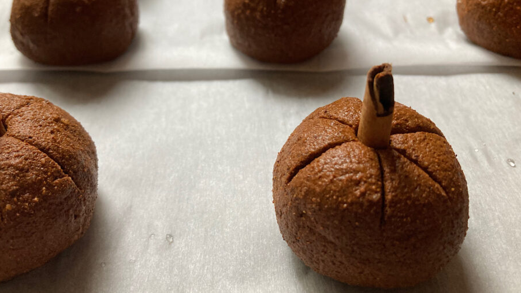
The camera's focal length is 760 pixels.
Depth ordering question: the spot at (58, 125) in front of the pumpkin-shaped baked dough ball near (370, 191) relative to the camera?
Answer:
No.
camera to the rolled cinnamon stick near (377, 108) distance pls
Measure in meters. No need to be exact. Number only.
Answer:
0.15
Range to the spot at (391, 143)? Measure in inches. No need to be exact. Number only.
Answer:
6
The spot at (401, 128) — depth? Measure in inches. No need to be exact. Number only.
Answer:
7
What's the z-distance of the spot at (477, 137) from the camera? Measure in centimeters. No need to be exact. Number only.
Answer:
20
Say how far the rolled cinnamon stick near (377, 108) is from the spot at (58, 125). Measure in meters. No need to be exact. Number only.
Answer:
0.07
